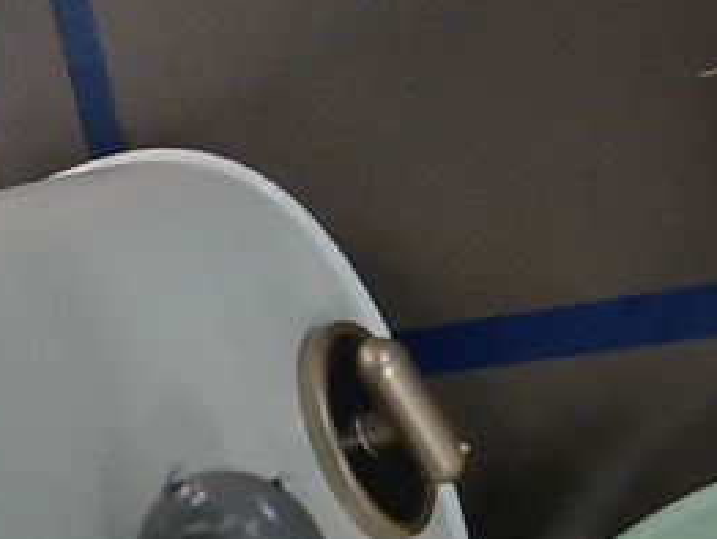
- From this vantage point, how far off is the spot at (329, 318)? Reply in plain English.
- The estimated depth of the spot at (329, 318) from the camera is 23.3 cm.
- From this vantage point, how far off is the spot at (488, 381)? Reply in plain English.
- The estimated depth of the spot at (488, 381) from the camera is 25.8 cm.
- From this vantage point, how far off is the spot at (570, 343)? Reply in plain English.
- The estimated depth of the spot at (570, 343) from the camera is 25.1 cm.
- From this vantage point, how far off is the spot at (28, 384)? Reply in plain English.
- The estimated depth of the spot at (28, 384) from the camera is 16.3 cm.
- From this vantage point, how far off is the spot at (488, 53)? Reply in plain English.
- The estimated depth of the spot at (488, 53) from the camera is 24.7 cm.
- From this vantage point, how far off is the spot at (452, 409)? Reply in plain English.
- The estimated depth of the spot at (452, 409) from the camera is 26.2 cm.
